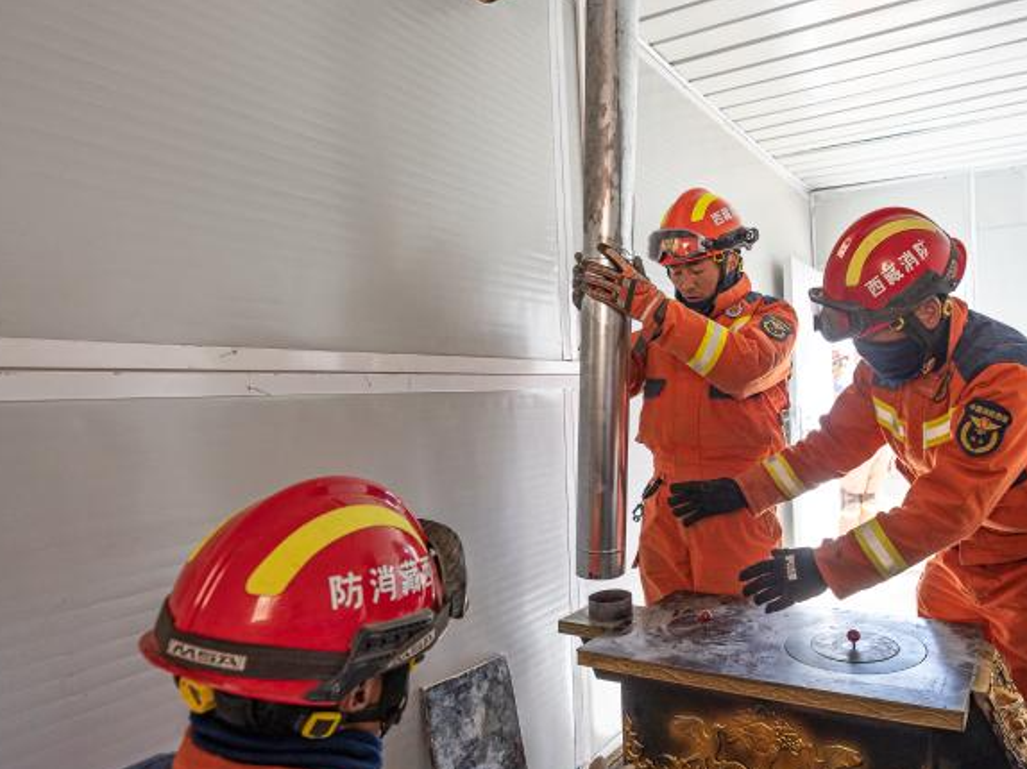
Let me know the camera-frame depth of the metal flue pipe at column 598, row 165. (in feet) 6.1 ft
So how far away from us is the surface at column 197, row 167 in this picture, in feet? 4.3 ft
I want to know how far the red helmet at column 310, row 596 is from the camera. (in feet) 2.7 ft
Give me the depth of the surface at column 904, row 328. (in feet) 5.1 ft
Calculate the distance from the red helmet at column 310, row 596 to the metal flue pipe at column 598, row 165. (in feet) 4.1 ft
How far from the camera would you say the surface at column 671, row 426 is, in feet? 6.8 ft
